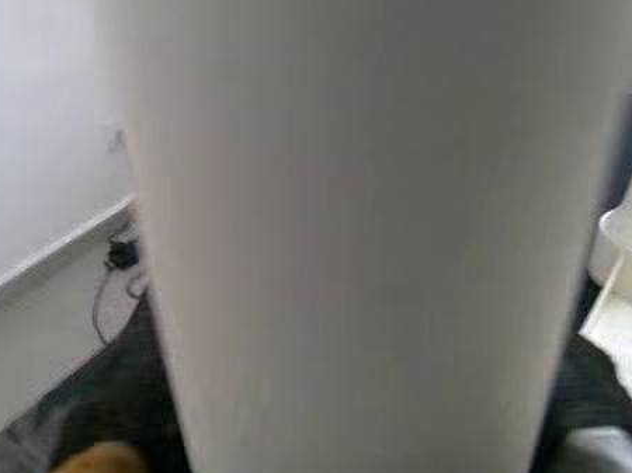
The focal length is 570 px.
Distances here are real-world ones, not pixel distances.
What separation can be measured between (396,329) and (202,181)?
26 mm

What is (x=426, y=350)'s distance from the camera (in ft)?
0.204

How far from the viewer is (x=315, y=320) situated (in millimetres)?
62

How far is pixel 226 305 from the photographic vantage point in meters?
0.063

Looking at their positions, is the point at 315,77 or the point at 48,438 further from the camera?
the point at 48,438

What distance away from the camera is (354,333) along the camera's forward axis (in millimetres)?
62

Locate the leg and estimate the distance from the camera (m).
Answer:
[357,215], 0.059 m

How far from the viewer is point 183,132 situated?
0.060 m

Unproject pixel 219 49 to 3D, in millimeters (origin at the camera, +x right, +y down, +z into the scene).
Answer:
(-10, -19, 58)

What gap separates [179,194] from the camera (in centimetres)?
6.2

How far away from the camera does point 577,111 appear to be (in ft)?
0.198

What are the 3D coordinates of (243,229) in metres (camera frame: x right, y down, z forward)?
(-0.008, -0.001, 0.061)

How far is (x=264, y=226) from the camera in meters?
0.060

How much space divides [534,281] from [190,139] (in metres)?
0.040

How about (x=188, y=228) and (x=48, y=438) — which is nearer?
(x=188, y=228)

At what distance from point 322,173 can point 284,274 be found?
1.2 centimetres
